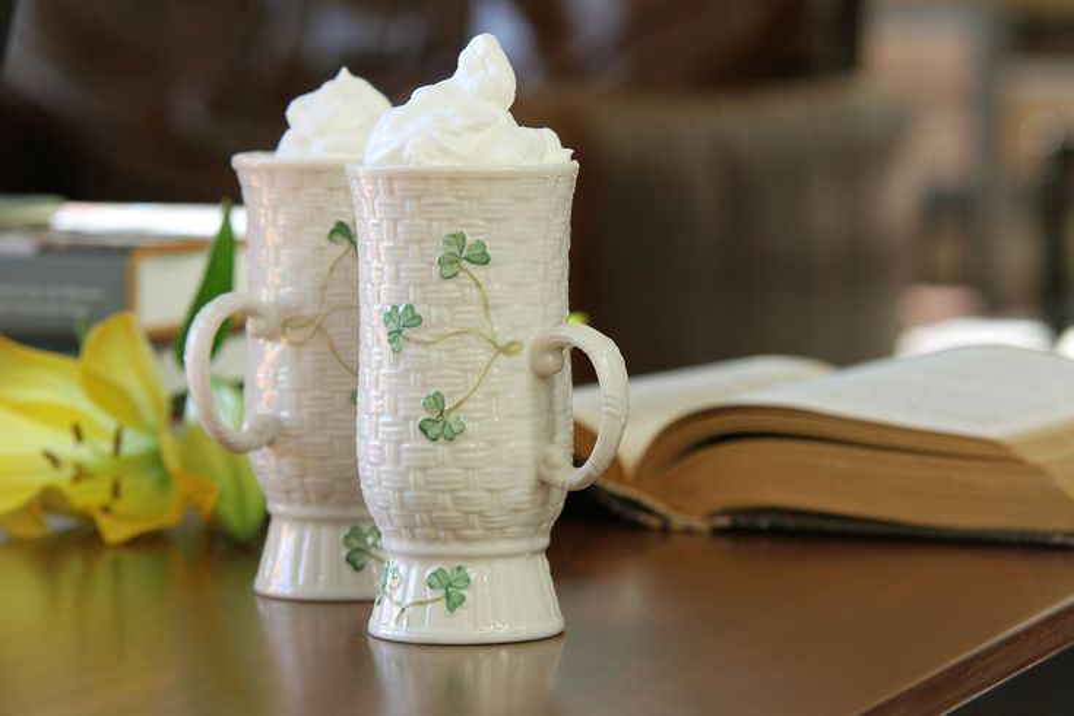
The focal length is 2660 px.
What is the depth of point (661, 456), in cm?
110.2
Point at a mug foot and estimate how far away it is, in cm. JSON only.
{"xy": [465, 599], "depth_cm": 84.4}
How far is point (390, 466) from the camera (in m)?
0.842
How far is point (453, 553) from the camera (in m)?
0.847
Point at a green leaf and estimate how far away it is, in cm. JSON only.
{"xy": [212, 281], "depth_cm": 104.9}
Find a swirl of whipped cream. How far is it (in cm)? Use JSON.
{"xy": [463, 120], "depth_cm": 83.2}
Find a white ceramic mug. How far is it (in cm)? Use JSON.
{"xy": [471, 395], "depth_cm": 83.7}
